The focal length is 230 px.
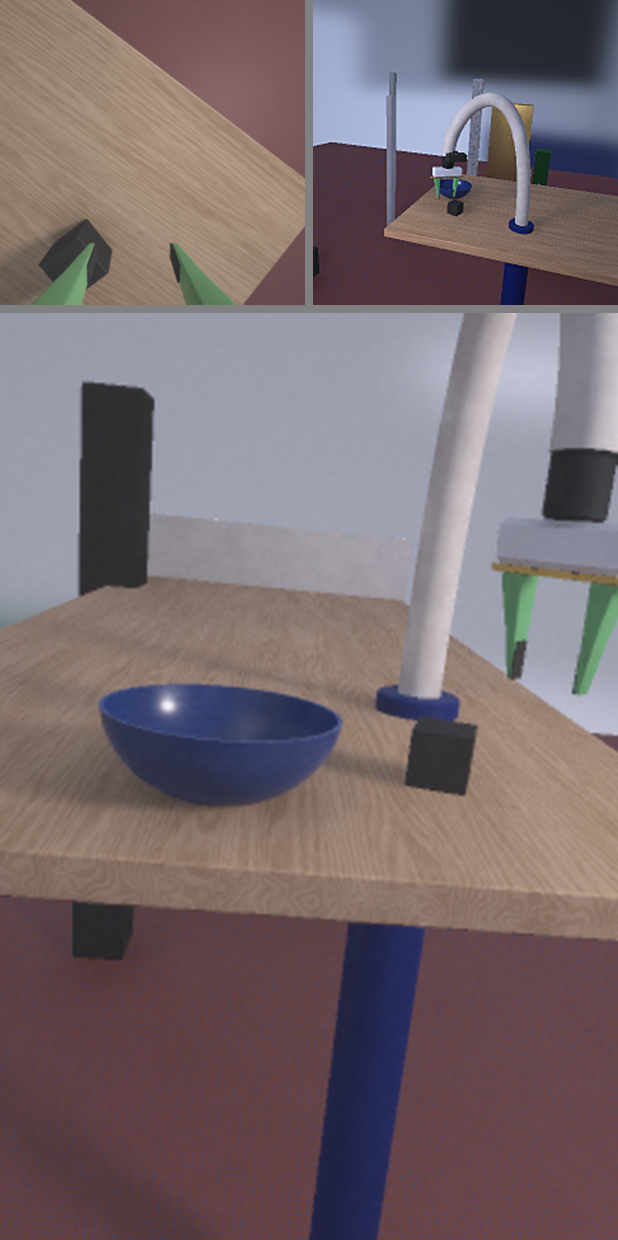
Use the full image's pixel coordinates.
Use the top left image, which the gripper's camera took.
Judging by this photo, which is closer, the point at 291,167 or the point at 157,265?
the point at 157,265

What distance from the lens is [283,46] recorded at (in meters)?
1.228

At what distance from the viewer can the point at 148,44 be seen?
115.9 centimetres

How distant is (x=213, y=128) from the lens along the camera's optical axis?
25.4 centimetres

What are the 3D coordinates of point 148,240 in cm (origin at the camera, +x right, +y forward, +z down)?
(-0.5, 25.5, 9.9)

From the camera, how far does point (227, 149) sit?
257 millimetres

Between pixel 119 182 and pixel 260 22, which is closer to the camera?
pixel 119 182

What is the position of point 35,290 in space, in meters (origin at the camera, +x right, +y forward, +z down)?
(-0.133, 0.245, 0.157)

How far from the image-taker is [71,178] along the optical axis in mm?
242

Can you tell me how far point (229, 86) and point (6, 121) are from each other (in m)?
1.169

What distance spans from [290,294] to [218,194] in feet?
4.800

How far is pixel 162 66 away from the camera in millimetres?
1173

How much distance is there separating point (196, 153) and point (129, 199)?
0.293 feet

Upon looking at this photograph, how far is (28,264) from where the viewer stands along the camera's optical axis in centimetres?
24.3

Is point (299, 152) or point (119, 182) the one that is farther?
point (299, 152)

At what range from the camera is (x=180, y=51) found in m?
1.177

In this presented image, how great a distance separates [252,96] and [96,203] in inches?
46.93
